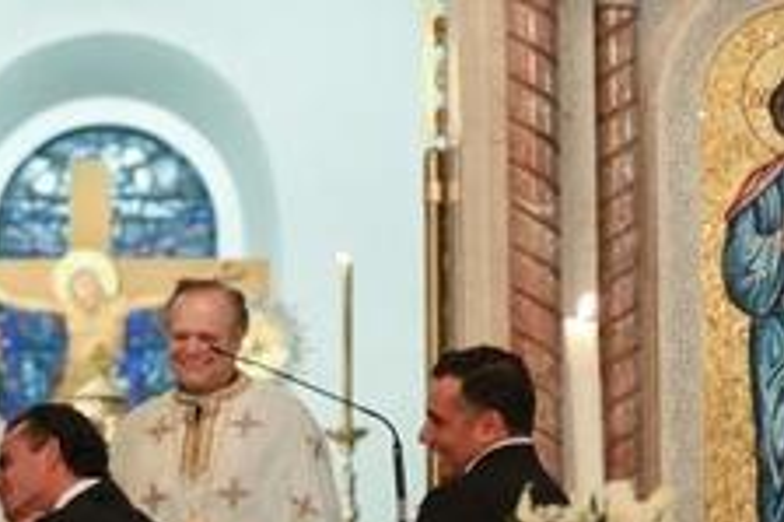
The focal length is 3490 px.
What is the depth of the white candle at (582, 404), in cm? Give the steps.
Endpoints: (581, 291), (584, 492)
Real span ≈ 38.3 cm
Span in the image = √((584 − 581)² + (492 − 291)²) = 201 px
Depth = focal length × real span / span in the image = 3490 × 38.3 / 201 = 665.0 cm
